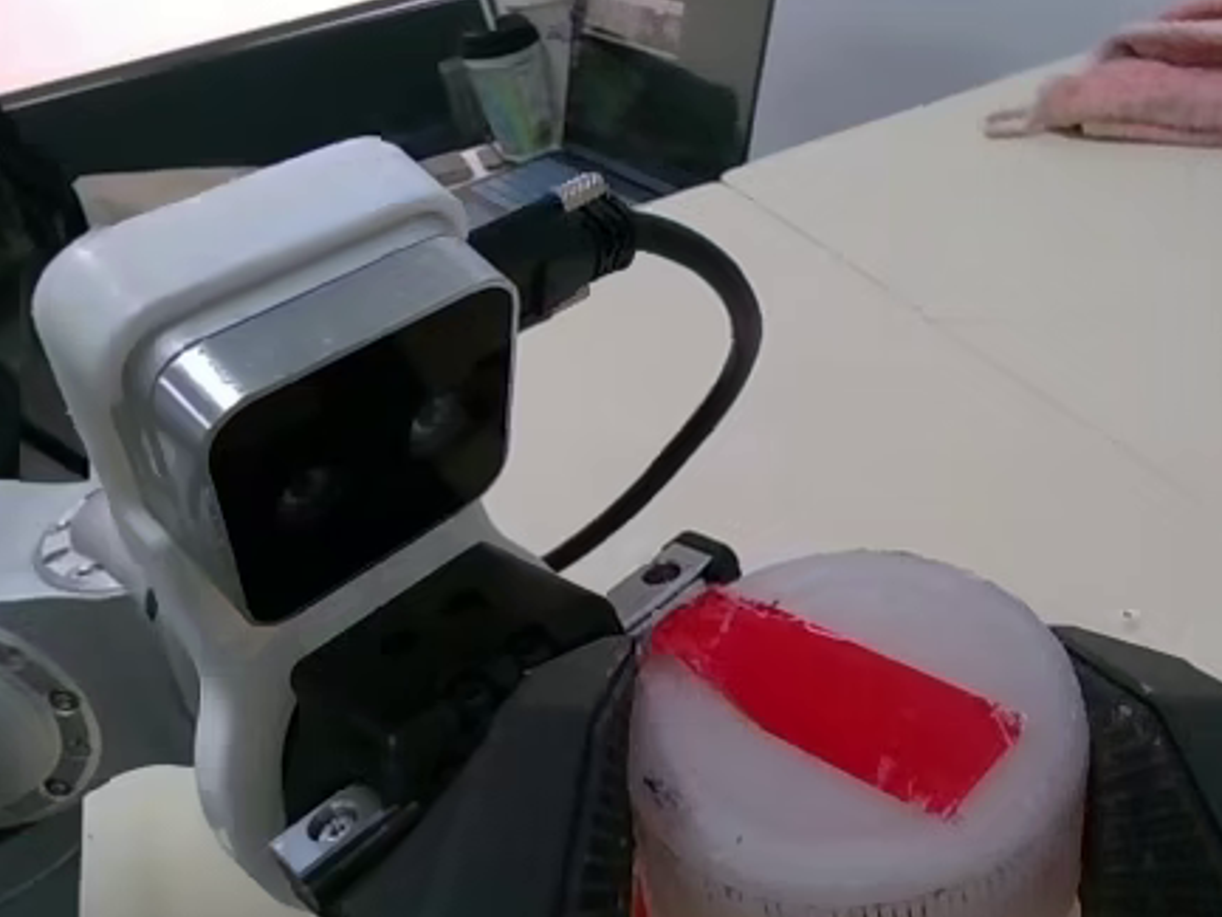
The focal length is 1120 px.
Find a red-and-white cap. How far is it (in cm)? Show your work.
Location: (853, 777)
Edges: (639, 811), (1079, 811)
Size in the image = 1079 - 639 = 440 px
Actual size ≈ 3.4 cm
Distance = focal length * actual size / size in the image = 1120 * 3.4 / 440 = 8.7 cm
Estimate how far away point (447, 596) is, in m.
0.163
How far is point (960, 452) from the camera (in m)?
0.436
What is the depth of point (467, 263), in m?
0.127
